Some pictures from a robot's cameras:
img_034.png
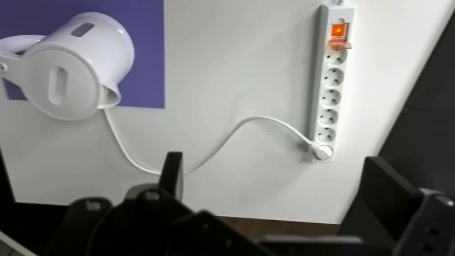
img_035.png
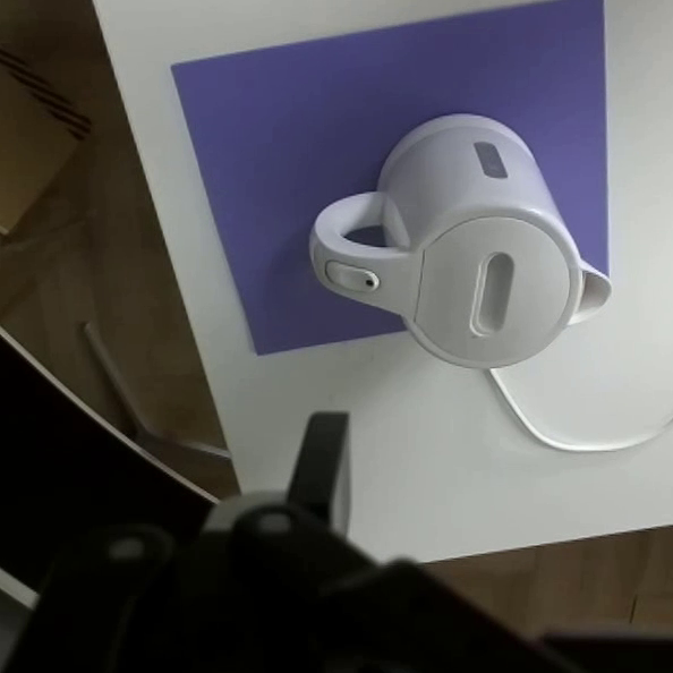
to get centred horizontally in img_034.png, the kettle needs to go right.
